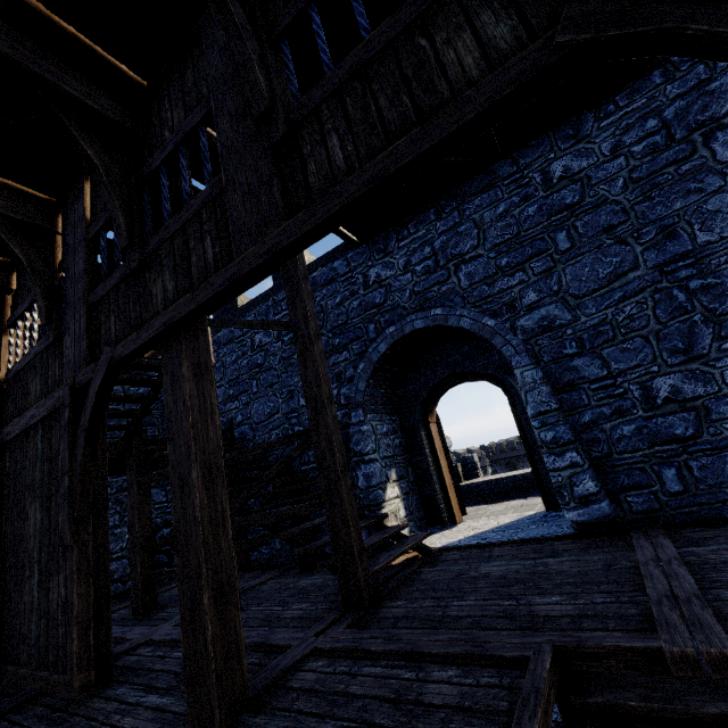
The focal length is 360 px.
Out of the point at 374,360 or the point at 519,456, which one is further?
the point at 519,456

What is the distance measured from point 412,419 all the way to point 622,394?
3985 millimetres

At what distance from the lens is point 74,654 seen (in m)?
3.34

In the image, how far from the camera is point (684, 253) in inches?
186

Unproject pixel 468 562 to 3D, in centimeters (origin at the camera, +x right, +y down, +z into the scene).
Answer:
(141, 269, 494)

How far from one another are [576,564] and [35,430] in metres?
6.64

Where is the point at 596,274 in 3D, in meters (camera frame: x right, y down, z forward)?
(3.34, -1.28, 5.23)

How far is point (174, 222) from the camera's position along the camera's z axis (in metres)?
3.37

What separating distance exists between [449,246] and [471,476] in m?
7.25

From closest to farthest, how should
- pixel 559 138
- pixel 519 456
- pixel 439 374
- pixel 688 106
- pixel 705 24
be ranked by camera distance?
pixel 705 24 < pixel 688 106 < pixel 559 138 < pixel 439 374 < pixel 519 456

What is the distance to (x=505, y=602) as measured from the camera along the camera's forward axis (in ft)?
11.4

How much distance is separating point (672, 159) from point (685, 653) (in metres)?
5.70

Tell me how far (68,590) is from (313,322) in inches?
151

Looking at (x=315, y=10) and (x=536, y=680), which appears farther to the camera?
(x=315, y=10)

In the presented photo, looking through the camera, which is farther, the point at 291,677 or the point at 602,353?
the point at 602,353

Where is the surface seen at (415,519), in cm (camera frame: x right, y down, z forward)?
(103, 308, 721)

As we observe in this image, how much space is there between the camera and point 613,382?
496 cm

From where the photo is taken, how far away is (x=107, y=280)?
3.98m

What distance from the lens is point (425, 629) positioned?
10.8 ft

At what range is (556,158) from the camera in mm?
5707

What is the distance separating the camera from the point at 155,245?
3.51 metres

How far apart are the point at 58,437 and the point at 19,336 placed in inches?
99.5

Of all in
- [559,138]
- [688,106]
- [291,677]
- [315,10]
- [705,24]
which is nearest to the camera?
[705,24]
